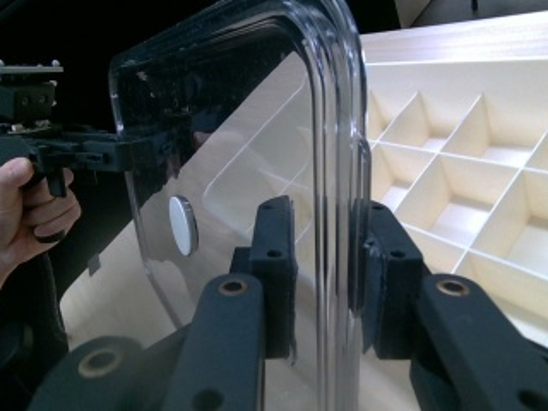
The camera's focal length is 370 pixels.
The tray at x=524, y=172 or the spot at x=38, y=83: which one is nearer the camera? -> tray at x=524, y=172
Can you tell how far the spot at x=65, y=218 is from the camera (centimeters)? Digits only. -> 36.3
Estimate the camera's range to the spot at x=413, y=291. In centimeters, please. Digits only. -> 7.4
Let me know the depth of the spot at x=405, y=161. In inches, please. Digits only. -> 11.6
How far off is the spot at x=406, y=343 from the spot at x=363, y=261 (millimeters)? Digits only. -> 20
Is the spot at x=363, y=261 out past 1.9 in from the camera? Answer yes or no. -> yes
